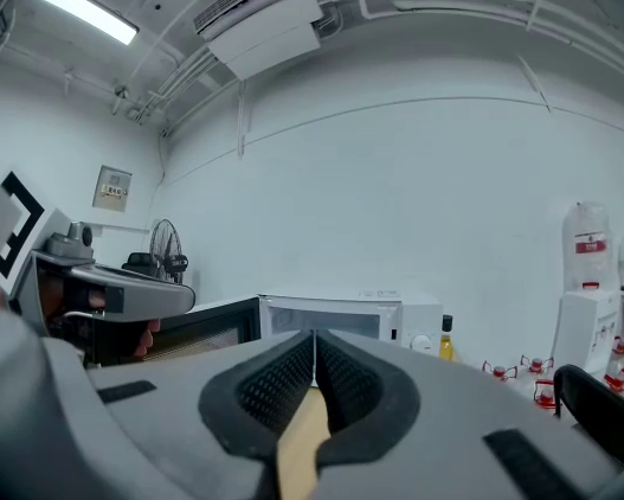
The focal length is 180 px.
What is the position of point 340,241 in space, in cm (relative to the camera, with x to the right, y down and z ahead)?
(16.5, -5.0, 102.5)

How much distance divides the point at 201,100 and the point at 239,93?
0.649 m

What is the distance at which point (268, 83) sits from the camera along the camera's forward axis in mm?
1321

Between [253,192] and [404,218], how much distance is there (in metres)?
1.057

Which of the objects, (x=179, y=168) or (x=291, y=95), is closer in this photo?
(x=291, y=95)

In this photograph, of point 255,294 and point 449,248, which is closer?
point 255,294

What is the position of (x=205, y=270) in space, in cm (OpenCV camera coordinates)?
(-95.8, 19.5, 148.6)

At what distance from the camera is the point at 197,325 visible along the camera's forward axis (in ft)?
0.925

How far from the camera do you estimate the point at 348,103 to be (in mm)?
1022

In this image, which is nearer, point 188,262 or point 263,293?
point 263,293

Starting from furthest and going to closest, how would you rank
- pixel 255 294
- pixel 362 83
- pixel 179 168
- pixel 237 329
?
pixel 179 168 → pixel 362 83 → pixel 255 294 → pixel 237 329

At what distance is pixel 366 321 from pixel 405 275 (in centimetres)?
42.2

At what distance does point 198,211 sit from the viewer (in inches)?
60.95

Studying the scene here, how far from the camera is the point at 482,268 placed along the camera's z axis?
71.7cm

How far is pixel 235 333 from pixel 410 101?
150.2 cm

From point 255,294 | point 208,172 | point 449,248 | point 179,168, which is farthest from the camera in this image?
point 179,168

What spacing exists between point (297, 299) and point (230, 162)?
1499mm

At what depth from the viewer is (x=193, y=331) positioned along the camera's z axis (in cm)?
27.5

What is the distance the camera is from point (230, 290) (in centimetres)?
135.8

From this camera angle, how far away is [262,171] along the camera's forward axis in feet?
4.148

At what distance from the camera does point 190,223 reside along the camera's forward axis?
5.244 ft

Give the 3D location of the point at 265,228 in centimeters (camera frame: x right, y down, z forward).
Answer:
(-32.5, -15.2, 123.1)

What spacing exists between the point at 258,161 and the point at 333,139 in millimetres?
608
